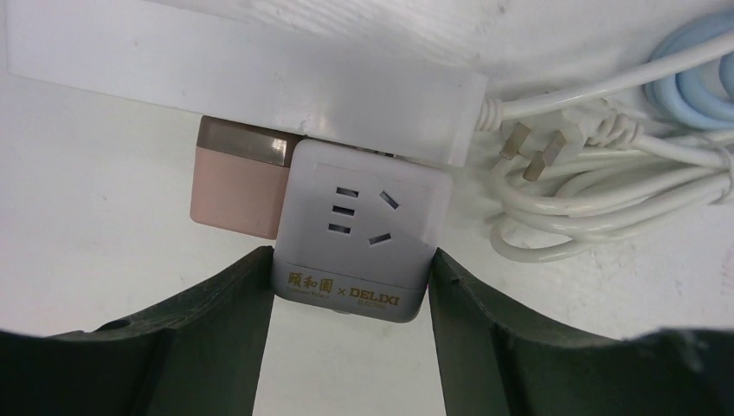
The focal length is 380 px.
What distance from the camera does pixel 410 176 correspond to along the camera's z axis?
0.12 metres

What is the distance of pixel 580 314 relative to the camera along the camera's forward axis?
22.1cm

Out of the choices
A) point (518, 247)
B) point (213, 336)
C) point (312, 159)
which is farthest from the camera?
point (518, 247)

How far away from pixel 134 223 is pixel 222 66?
0.397 feet

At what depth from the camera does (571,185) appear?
0.17 m

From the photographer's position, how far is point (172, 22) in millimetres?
121

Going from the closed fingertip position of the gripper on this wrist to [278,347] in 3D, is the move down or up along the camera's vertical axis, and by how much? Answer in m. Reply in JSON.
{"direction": "down", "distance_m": 0.065}

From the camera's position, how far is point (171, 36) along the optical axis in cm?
12.1

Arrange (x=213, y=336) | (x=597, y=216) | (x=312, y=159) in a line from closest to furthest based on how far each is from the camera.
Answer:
(x=213, y=336), (x=312, y=159), (x=597, y=216)

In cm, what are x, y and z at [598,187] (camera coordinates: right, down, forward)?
(10.8, -1.2, 17.1)

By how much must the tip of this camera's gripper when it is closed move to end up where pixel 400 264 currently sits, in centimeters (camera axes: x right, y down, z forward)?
(1.7, 0.1, -2.4)

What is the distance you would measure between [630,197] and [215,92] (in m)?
0.17

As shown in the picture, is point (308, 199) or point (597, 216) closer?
point (308, 199)

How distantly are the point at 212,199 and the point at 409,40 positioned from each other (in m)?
0.11

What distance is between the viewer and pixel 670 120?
0.579ft

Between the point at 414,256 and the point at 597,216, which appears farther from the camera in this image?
the point at 597,216

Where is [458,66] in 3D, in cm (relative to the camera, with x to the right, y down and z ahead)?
(4.3, -6.6, 17.0)

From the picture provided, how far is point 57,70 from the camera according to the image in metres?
0.12

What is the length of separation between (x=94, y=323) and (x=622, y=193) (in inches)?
11.39

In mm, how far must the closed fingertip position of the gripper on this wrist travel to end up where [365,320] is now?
86

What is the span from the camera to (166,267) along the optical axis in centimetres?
20.8

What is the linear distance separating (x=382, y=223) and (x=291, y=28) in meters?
0.10

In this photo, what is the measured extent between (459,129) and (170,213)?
154 millimetres

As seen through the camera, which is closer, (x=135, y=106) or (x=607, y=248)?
(x=135, y=106)

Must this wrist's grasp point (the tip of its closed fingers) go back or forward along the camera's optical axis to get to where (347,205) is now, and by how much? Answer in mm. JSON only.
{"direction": "back", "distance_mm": 29}

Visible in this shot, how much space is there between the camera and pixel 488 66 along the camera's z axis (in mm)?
170

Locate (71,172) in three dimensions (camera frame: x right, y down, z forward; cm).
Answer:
(-14.9, -2.0, 18.7)
